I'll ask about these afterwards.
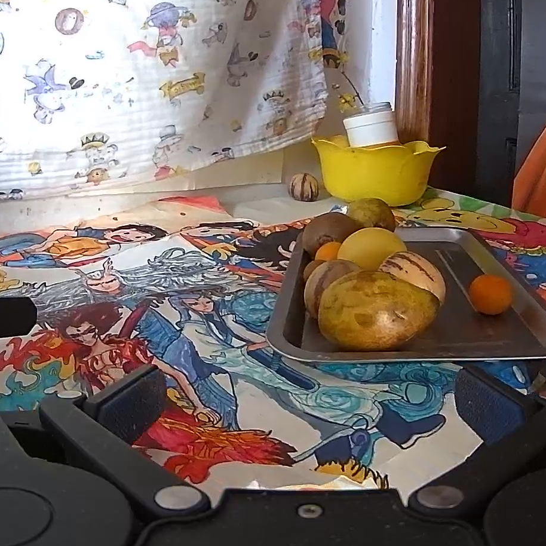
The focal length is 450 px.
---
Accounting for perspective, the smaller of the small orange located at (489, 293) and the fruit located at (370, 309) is the small orange.
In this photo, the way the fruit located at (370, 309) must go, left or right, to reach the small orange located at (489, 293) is right.
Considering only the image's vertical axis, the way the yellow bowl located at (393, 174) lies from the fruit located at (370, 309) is up.
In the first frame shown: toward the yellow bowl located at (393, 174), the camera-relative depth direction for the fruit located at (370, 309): farther
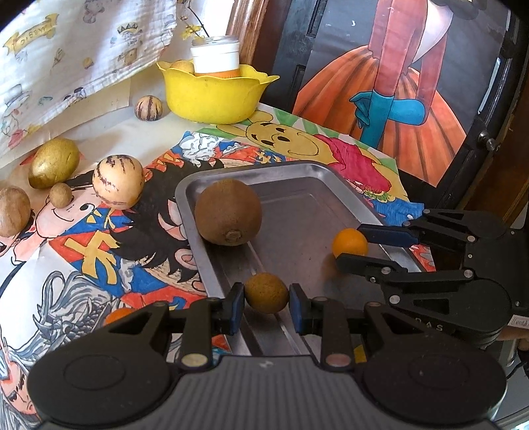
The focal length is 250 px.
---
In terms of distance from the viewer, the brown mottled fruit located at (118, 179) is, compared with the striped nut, closer.
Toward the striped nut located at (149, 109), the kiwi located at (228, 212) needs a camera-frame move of 6.8 in left, 7.6 in up and 6.4 in forward.
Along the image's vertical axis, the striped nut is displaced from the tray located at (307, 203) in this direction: up.
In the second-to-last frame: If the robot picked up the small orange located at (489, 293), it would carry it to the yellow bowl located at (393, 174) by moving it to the left in the frame.
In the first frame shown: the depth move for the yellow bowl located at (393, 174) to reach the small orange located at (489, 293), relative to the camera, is closer
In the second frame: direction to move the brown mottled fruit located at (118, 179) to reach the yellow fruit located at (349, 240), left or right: right
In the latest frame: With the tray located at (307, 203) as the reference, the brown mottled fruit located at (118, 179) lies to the left in the picture.
